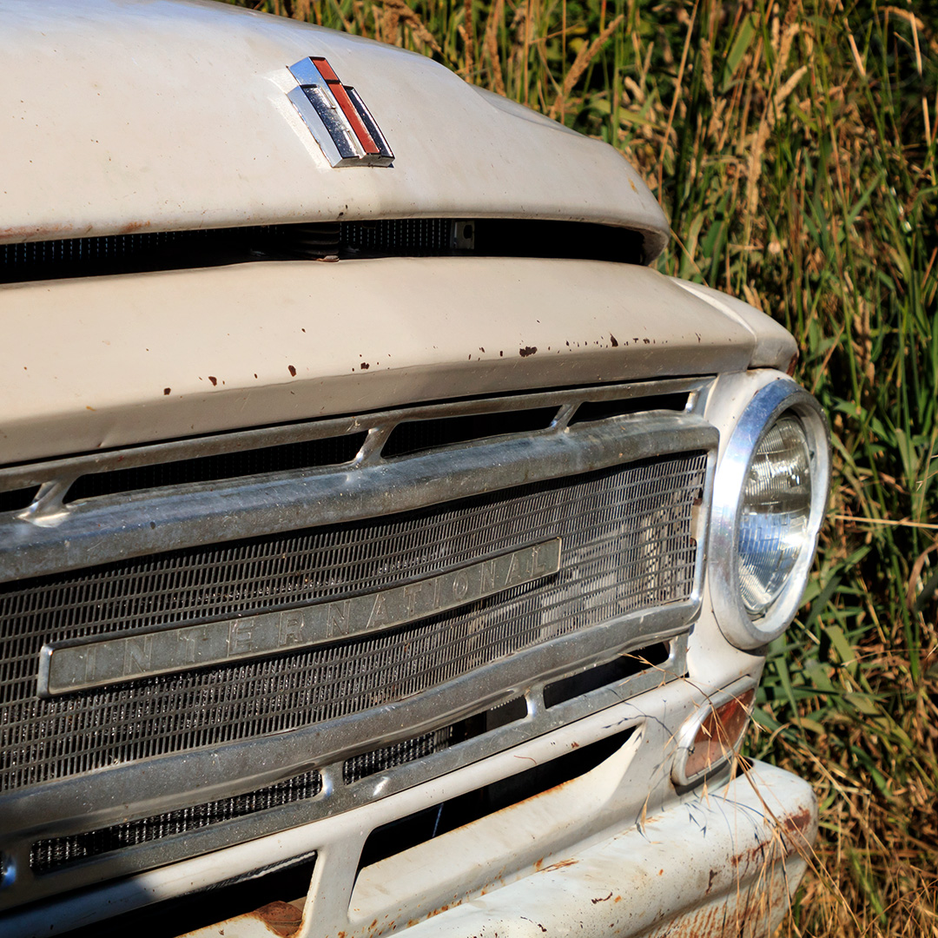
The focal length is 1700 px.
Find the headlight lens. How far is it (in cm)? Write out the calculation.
Position in the image: (775, 515)
Opposite edges: (756, 617), (792, 415)
Apparent size = √((792 − 756)² + (617 − 415)²) = 205 px
Physical size ≈ 18.3 cm
Depth = focal length × physical size / apparent size = 1700 × 18.3 / 205 = 151.8 cm
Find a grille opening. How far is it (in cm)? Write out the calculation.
Position in the image: (220, 467)
Opposite edges: (70, 490), (363, 442)
Apparent size = √((363 − 70)² + (490 − 442)²) = 297 px
Physical size ≈ 20.2 cm
Depth = focal length × physical size / apparent size = 1700 × 20.2 / 297 = 115.6 cm
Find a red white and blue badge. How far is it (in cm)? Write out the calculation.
Position in the image: (337, 116)
Opposite edges: (296, 62), (375, 165)
Apparent size = √((375 − 296)² + (165 − 62)²) = 130 px
Physical size ≈ 9.1 cm
Depth = focal length × physical size / apparent size = 1700 × 9.1 / 130 = 119.0 cm
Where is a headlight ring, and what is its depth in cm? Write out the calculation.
Position in the image: (767, 513)
Opposite edges: (745, 648), (789, 379)
Apparent size = √((789 − 745)² + (648 − 379)²) = 273 px
Physical size ≈ 24.2 cm
Depth = focal length × physical size / apparent size = 1700 × 24.2 / 273 = 150.7 cm
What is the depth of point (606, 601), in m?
1.405
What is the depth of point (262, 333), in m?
1.104
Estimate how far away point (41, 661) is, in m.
1.051
